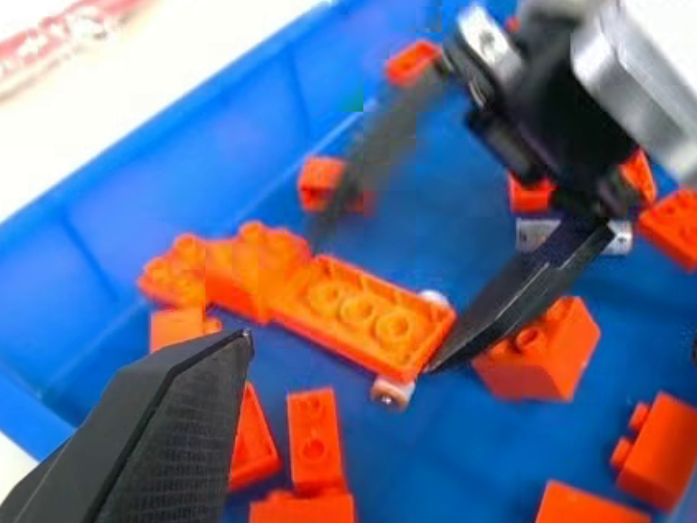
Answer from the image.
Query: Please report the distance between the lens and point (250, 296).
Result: 9 in
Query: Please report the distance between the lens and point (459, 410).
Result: 8 in
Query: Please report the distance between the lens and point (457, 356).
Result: 8 in
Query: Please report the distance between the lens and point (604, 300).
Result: 9 in
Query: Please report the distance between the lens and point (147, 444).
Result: 3 in
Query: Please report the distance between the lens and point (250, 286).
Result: 9 in
